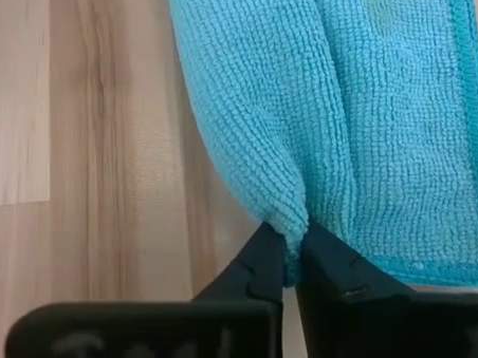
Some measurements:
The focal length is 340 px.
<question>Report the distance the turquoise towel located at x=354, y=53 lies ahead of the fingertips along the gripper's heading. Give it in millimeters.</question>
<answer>about 37 mm</answer>
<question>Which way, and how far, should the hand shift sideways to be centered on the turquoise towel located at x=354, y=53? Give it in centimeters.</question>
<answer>2.9 cm right</answer>
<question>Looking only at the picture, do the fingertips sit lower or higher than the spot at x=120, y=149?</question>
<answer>lower</answer>
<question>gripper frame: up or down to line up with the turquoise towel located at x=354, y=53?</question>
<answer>up</answer>
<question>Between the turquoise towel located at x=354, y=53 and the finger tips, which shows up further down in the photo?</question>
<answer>the finger tips</answer>
